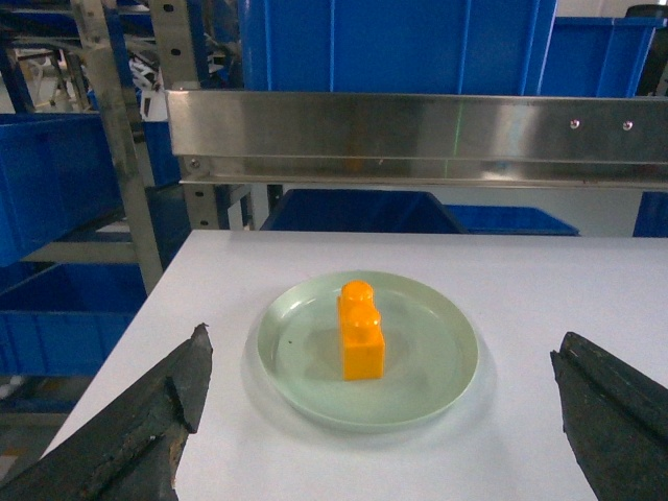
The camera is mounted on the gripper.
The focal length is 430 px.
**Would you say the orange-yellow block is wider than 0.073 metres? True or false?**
false

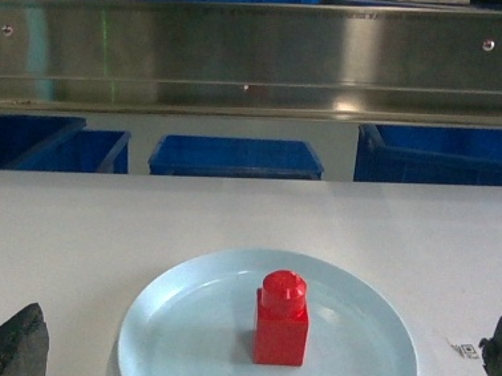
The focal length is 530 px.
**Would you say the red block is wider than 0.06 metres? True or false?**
false

